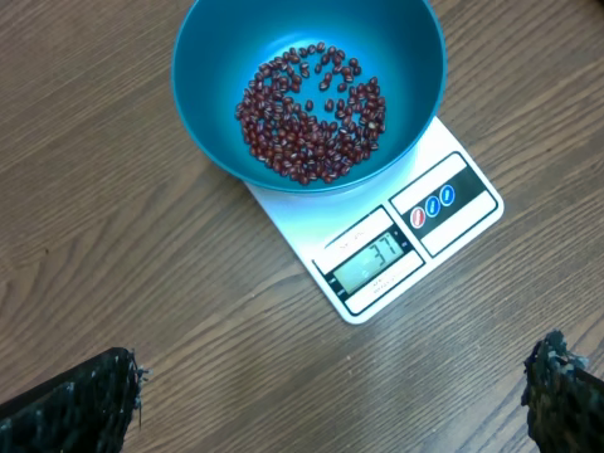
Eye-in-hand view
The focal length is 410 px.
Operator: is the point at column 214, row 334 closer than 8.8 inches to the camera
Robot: nope
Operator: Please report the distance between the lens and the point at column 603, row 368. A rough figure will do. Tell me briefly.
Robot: Somewhere near 11 inches.
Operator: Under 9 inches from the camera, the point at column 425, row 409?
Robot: nope
